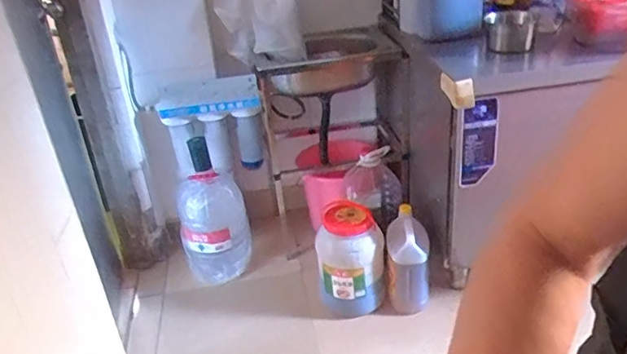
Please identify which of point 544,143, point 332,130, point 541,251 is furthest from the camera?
point 332,130

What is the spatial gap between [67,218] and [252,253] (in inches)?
36.16

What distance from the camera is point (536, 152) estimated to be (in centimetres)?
157.2

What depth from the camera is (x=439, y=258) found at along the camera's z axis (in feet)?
5.691

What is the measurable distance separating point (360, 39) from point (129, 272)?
112.4cm

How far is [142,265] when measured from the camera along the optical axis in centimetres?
197.8

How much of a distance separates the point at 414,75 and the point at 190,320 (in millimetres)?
1057

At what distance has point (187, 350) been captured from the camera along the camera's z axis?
164.6cm

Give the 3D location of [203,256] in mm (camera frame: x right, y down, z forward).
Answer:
(-388, 279, 1946)

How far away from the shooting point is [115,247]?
6.237ft

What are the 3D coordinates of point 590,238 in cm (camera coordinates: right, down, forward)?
(16.5, 3.7, 33.0)

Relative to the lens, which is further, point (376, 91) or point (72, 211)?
point (376, 91)

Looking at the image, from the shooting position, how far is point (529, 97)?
1495mm

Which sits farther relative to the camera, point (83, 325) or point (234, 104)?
point (234, 104)

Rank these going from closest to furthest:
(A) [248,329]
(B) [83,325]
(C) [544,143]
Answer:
(B) [83,325], (C) [544,143], (A) [248,329]

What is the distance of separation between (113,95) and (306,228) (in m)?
0.845

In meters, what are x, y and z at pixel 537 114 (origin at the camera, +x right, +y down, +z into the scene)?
(0.619, -0.172, 1.527)

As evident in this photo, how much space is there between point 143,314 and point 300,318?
54.3cm

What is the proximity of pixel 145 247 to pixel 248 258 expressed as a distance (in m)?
0.374

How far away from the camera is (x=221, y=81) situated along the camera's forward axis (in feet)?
6.570

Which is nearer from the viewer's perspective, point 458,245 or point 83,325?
point 83,325

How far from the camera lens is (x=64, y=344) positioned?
1.276 metres

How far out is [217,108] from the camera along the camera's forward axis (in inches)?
72.77
